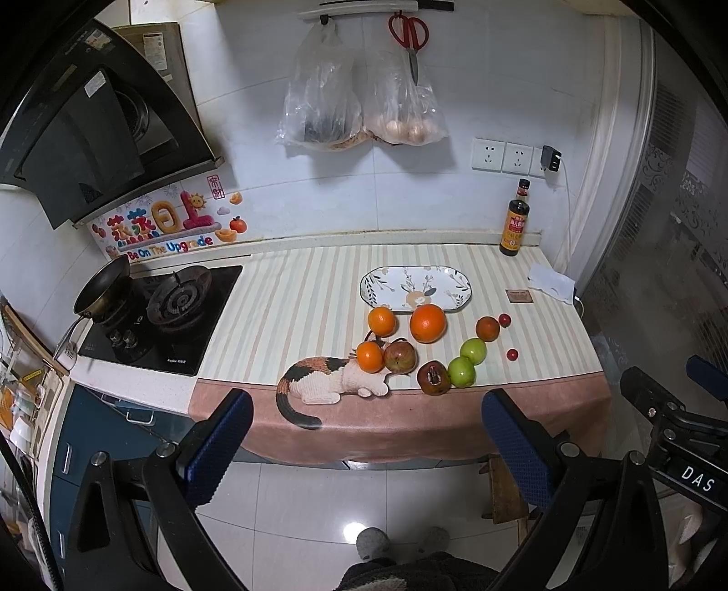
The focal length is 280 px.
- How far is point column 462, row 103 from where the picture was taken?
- 51.1 cm
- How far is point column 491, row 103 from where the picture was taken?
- 49.9 cm
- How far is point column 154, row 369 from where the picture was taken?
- 58.9 cm
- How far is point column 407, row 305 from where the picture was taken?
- 66.9 cm
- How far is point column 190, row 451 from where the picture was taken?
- 6.7 cm
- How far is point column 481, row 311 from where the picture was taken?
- 64.8 cm
